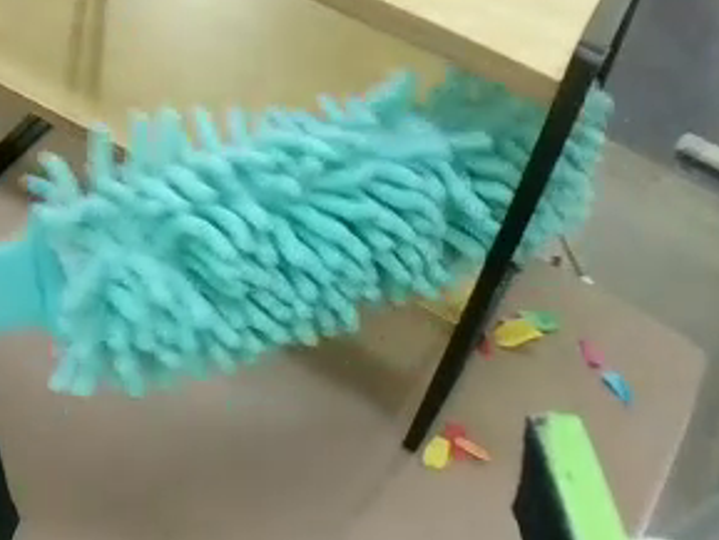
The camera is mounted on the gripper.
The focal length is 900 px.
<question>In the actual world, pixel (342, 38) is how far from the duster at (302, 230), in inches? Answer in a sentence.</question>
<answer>That's roughly 11.2 in.</answer>
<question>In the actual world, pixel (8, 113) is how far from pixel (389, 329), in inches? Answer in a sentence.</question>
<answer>That's roughly 14.8 in.</answer>
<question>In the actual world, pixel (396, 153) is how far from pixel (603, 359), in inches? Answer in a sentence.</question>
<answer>That's roughly 14.8 in.</answer>
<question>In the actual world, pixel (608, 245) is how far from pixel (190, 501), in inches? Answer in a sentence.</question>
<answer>That's roughly 48.9 in.</answer>
